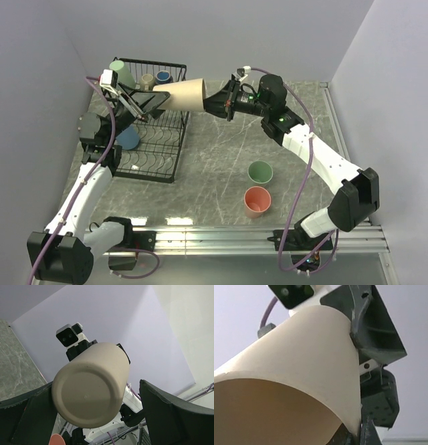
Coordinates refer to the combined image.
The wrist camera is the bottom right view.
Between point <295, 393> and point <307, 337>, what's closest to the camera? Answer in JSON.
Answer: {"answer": "point <307, 337>"}
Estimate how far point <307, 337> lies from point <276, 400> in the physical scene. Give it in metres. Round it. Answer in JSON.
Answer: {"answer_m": 0.05}
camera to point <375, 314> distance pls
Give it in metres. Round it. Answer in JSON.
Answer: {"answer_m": 0.26}
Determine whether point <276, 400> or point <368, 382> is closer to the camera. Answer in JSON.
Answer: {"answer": "point <276, 400>"}
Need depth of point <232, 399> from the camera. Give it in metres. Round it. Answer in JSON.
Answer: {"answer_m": 0.16}
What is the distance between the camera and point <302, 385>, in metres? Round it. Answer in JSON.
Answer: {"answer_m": 0.11}
